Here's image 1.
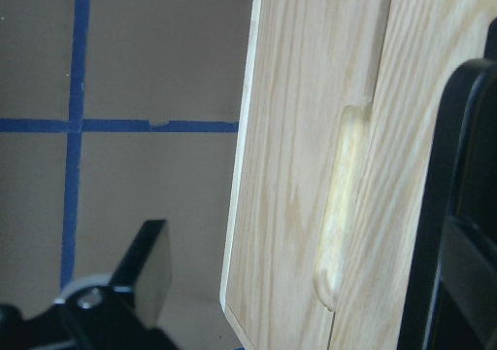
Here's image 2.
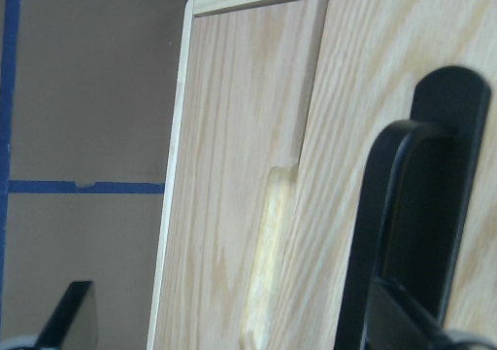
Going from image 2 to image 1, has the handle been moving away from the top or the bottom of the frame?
the bottom

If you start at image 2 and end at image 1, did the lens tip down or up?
down

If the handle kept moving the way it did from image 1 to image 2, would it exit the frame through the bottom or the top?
the bottom

